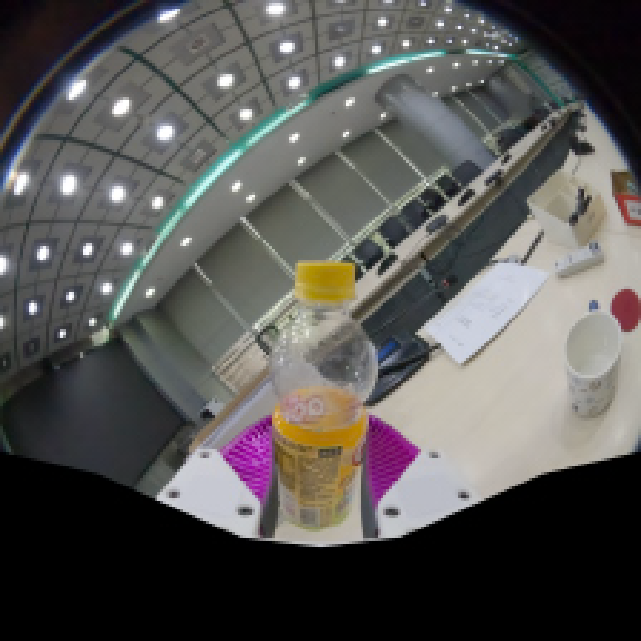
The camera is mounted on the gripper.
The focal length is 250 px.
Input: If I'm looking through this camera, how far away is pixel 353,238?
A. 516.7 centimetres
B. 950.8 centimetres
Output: A
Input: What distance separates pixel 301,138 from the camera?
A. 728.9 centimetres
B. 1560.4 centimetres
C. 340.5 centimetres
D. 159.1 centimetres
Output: C
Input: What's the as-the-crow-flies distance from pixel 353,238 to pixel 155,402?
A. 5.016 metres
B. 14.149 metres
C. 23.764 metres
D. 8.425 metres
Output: A
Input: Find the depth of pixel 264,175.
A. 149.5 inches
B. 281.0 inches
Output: A
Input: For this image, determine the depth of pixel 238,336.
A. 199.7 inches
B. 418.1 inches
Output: A
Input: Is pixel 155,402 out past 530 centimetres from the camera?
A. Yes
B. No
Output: B
